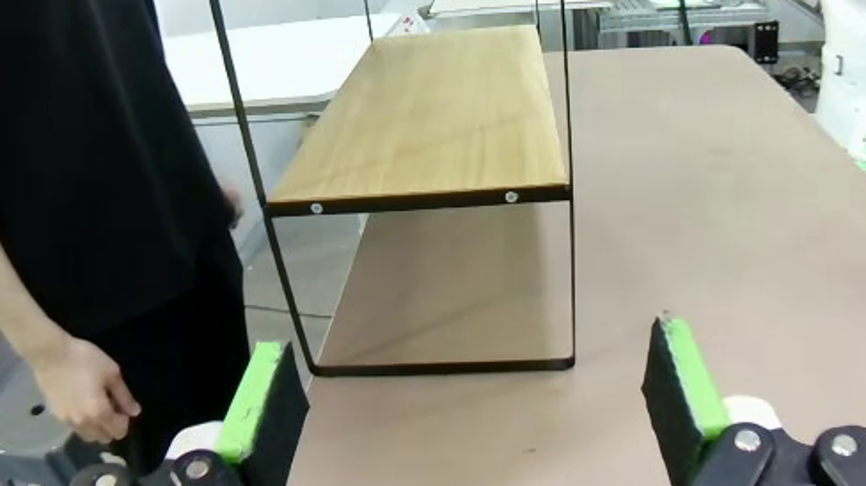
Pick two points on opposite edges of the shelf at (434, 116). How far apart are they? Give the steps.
Real size ≈ 19.6 cm
Edges: (312, 127), (553, 107)
Apparent size = sqrt((553 - 312)^2 + (127 - 107)^2) = 242 px
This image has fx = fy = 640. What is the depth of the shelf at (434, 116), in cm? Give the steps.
Depth = focal length * real size / apparent size = 640 * 19.6 / 242 = 51.8 cm
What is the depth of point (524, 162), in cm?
42.3
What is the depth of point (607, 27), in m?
2.010
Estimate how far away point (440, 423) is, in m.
0.430
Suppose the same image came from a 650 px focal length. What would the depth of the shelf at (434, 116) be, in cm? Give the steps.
Depth = focal length * real size / apparent size = 650 * 19.6 / 242 = 52.6 cm
